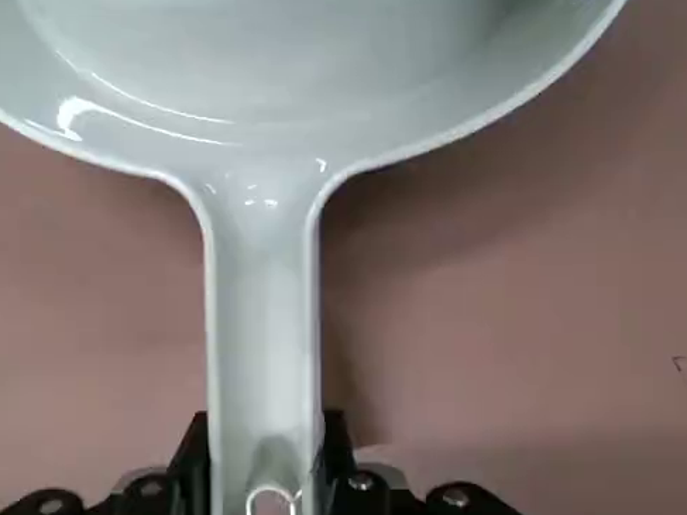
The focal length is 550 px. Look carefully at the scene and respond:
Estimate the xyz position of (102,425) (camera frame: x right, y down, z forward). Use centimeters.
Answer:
(-9.8, 6.8, 21.6)

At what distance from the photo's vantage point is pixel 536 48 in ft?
0.516

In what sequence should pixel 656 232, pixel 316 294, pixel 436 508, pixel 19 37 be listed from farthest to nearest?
pixel 656 232
pixel 19 37
pixel 316 294
pixel 436 508

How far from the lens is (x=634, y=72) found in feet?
0.636

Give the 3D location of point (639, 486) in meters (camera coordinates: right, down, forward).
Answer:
(0.115, 0.089, 0.223)

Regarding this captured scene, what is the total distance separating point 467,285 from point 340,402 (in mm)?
67

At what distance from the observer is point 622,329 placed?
8.31 inches

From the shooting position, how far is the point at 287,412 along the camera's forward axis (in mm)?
142

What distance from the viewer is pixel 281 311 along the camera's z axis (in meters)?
0.145

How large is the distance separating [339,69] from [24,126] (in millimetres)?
105

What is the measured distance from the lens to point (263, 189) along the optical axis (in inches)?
6.04

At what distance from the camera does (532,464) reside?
0.221 meters

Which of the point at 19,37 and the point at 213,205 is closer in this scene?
the point at 213,205

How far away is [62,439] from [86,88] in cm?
14.1

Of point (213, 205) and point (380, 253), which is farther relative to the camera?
point (380, 253)

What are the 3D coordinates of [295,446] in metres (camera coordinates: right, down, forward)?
(-0.013, 0.049, 0.141)

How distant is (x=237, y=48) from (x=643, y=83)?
143 mm

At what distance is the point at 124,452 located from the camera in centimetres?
21.8

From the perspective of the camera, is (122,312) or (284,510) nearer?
(284,510)

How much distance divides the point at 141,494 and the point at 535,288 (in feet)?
0.507

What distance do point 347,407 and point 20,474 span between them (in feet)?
0.462

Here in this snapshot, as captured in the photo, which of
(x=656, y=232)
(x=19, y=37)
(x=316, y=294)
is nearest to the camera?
(x=316, y=294)

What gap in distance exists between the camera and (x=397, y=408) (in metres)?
0.216
